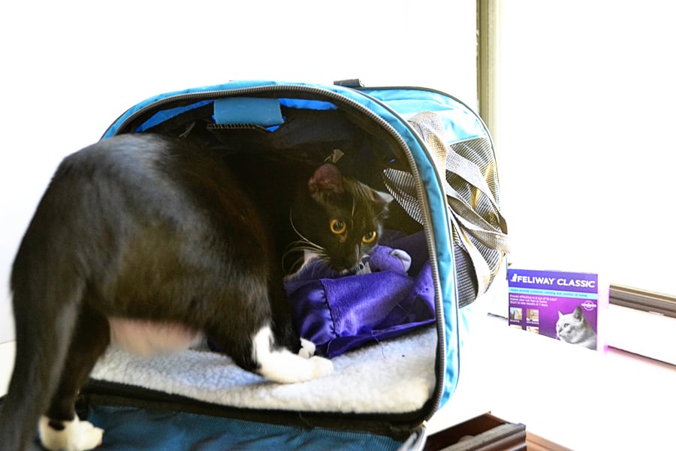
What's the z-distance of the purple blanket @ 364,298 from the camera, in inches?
approximately 36.7 in

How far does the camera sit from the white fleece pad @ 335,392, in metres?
approximately 0.782 m

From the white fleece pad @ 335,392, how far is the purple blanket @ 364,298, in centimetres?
approximately 17.2 cm

